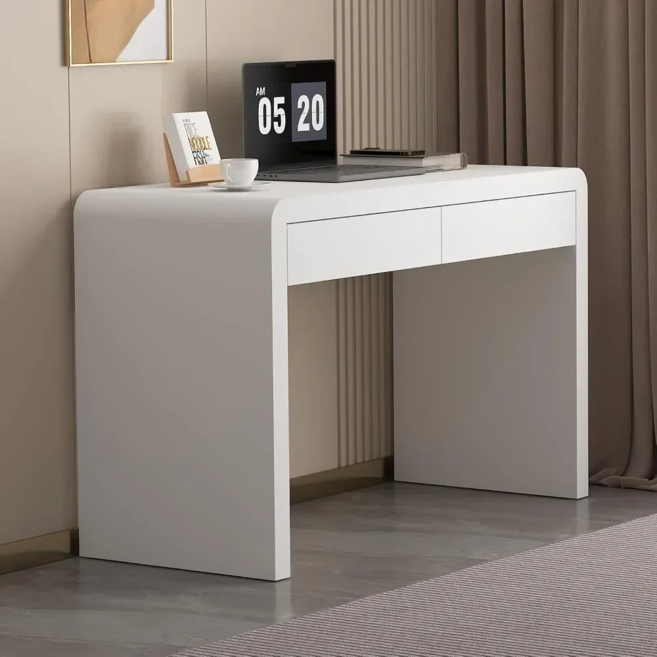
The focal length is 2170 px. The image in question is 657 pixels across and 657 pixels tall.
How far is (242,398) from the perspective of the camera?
4.08 metres

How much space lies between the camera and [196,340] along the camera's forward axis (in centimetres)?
415

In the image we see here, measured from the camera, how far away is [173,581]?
164 inches

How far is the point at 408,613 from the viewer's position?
12.4ft

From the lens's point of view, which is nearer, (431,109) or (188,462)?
(188,462)

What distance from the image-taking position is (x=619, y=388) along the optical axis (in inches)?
217

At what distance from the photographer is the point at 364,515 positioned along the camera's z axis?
5058 millimetres

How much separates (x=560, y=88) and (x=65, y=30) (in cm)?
164

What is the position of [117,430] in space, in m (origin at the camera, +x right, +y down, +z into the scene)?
(-0.42, 0.20, 4.35)

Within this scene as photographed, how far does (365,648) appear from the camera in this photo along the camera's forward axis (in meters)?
3.51

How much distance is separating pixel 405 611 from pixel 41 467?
0.96m

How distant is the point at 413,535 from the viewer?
4.72 metres

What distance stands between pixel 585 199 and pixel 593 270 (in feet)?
1.34

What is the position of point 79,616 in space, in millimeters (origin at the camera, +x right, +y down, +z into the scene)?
(-443, 512, 3849)

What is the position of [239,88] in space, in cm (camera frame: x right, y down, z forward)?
(-20, -55, 499)

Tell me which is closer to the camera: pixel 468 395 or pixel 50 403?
pixel 50 403

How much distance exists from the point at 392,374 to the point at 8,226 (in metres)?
1.71

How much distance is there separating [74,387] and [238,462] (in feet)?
1.75

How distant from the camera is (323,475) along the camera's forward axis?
17.7 feet

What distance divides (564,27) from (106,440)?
1.78 metres

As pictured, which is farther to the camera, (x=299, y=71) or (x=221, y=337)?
(x=299, y=71)
